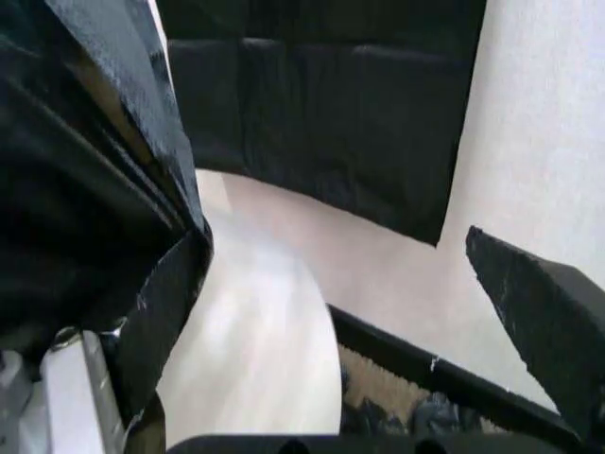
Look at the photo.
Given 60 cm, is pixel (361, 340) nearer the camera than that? yes
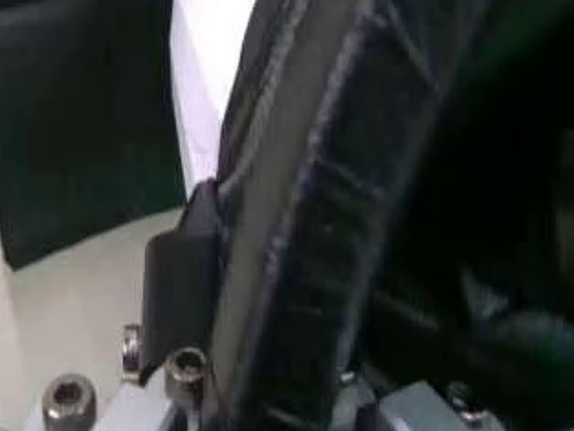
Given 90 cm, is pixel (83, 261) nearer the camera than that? yes
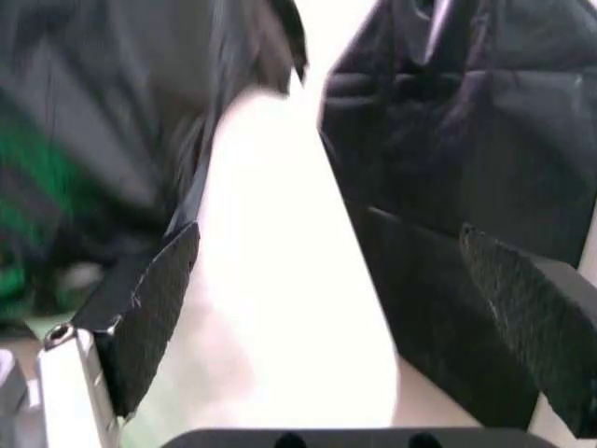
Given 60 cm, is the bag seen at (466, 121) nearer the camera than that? yes
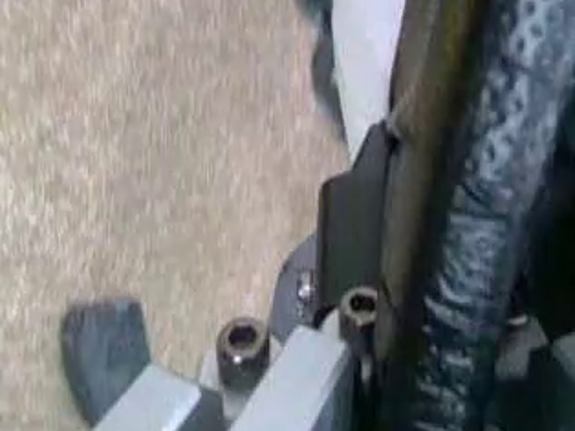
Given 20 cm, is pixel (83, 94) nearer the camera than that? no
